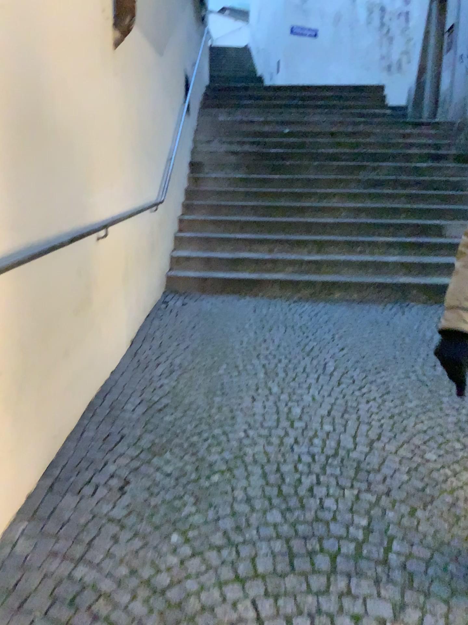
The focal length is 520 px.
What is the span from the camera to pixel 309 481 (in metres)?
2.00

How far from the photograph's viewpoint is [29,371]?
1757mm

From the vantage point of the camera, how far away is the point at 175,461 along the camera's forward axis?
2.08 meters

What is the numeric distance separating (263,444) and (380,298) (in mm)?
2634

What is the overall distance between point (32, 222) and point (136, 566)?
1140 mm

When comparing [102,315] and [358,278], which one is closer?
[102,315]

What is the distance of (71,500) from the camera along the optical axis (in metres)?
1.81

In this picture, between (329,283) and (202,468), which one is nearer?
(202,468)

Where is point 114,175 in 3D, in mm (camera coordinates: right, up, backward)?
(-625, 684, -2732)

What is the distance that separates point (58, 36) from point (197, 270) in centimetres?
300

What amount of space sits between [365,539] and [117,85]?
2.45 metres

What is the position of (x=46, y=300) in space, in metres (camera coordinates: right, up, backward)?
(-0.68, 0.02, -1.89)

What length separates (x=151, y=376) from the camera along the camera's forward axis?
2.86 meters

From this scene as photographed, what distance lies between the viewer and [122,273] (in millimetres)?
3006

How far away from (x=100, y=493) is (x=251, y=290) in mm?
2976

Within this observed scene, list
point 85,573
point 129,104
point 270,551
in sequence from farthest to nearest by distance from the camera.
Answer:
point 129,104
point 270,551
point 85,573

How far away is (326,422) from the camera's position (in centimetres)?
245

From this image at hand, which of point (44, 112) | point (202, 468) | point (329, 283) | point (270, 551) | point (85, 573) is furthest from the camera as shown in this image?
point (329, 283)

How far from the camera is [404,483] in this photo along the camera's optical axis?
200cm

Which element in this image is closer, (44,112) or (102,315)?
(44,112)

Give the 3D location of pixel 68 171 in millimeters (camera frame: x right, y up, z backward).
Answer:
(-658, 537, -2068)

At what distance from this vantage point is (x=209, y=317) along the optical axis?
3959 millimetres

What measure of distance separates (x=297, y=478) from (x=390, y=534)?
1.35 ft
